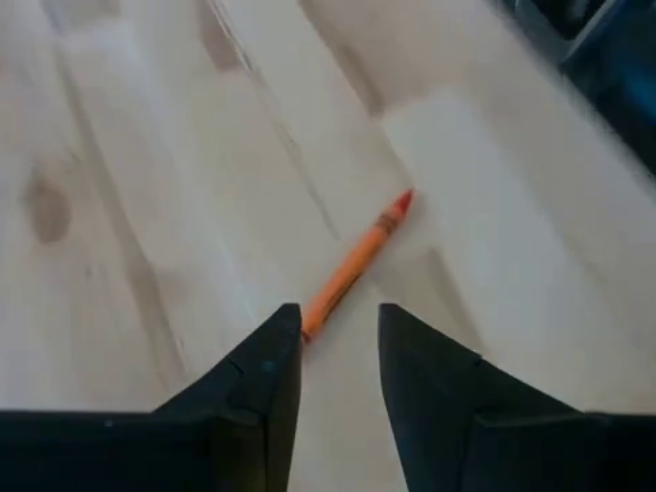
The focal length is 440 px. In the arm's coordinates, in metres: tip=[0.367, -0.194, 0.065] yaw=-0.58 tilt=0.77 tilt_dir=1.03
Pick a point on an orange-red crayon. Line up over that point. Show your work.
Orange-red crayon: at (377, 234)
Going straight down, the gripper lands at: (337, 372)
Error right in the image ≈ 0.019 m
Error up in the image ≈ 0.058 m
Image right, in the arm's axes = (cos(yaw), sin(yaw)) = (cos(-0.58), sin(-0.58)) = (0.836, -0.548)
Image up, in the arm's axes = (-sin(yaw), cos(yaw)) = (0.548, 0.836)
Move = error right × image right + error up × image up = 0.019 × (0.836, -0.548) + 0.058 × (0.548, 0.836) = (0.048, 0.038) m
Goal = tip + move = (0.367, -0.194) + (0.048, 0.038) = (0.415, -0.156) m
Distance to move = √(0.048² + 0.038²) = 0.061 m
Already lined up (within 0.02 m)? 0.061 ≥ 0.02, so no
